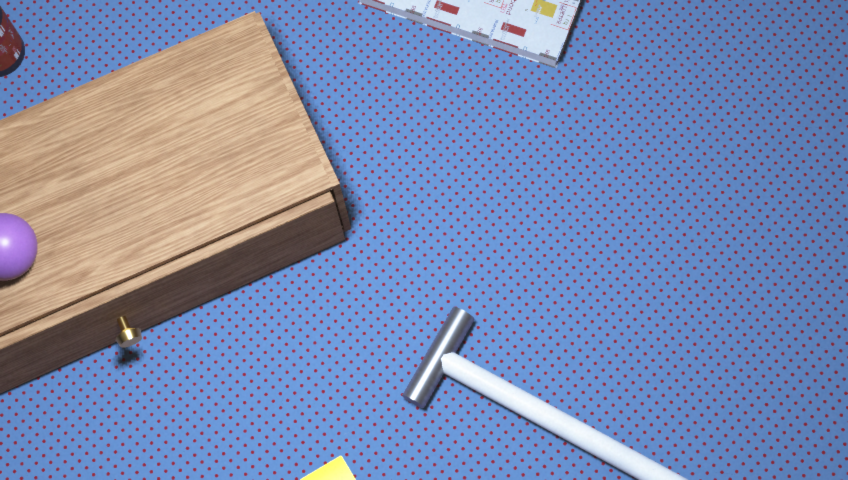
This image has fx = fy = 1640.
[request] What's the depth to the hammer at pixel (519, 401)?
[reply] 5.6ft or so.
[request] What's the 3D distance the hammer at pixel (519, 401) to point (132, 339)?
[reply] The distance is about 1.3ft.
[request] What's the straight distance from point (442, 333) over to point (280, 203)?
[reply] ~0.8ft
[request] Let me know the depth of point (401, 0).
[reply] The camera is 6.1ft from point (401, 0).
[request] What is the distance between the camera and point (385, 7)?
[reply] 6.1ft, roughly.
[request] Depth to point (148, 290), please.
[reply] Roughly 5.5ft from the viewpoint.
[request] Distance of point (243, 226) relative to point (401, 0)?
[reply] Just about 1.2ft.
